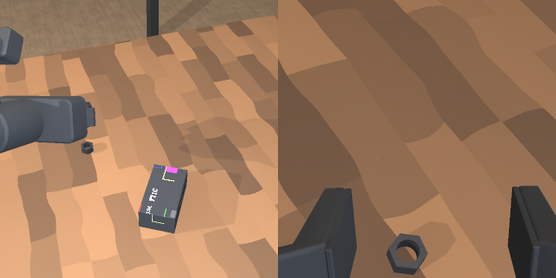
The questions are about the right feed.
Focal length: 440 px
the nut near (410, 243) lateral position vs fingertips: 1.1cm left.
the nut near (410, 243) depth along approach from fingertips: 6.5cm.
